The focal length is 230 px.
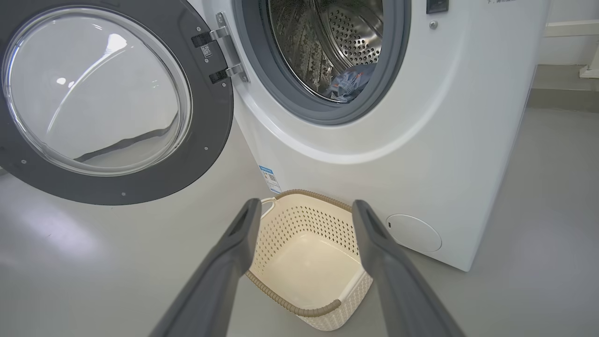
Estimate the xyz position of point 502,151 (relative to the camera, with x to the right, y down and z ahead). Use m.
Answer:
(0.225, -0.016, 0.244)

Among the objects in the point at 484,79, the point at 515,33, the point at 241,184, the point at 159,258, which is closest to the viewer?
the point at 515,33

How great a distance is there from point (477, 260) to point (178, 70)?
672mm

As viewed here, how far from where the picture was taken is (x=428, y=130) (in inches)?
11.32

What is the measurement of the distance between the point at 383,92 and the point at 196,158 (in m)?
0.410

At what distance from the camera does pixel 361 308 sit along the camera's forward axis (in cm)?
41.3

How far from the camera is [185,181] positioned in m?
0.526

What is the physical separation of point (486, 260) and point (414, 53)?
41.5cm

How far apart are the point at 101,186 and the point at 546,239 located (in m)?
0.876

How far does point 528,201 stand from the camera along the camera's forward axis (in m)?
0.486

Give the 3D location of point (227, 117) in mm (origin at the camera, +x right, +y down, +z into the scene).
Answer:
(-158, -109, 509)

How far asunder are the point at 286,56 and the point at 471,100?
14.73 inches

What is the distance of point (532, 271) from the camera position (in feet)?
1.249

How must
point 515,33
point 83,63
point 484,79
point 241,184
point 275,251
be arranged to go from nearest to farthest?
point 515,33 < point 484,79 < point 83,63 < point 275,251 < point 241,184

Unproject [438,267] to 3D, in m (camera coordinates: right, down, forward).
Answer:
(0.272, 0.197, 0.434)

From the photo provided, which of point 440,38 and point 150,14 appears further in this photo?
point 150,14

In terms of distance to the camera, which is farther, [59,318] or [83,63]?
[59,318]

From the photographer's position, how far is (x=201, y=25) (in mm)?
423

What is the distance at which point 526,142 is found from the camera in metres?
0.623

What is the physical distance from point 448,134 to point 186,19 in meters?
0.465

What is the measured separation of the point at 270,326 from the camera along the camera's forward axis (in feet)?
1.437

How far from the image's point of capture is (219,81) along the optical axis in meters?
0.473
